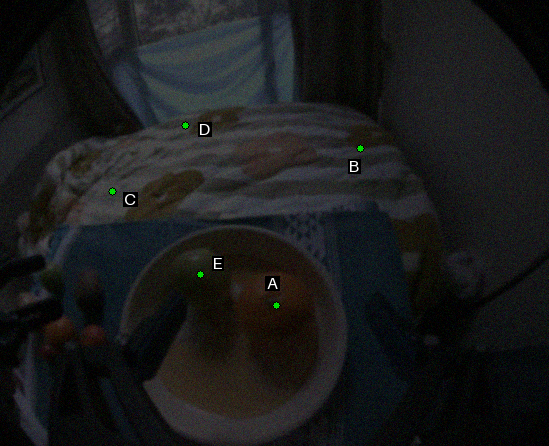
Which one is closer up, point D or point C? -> point C
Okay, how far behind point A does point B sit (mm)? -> 516
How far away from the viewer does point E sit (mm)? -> 157
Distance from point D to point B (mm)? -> 865
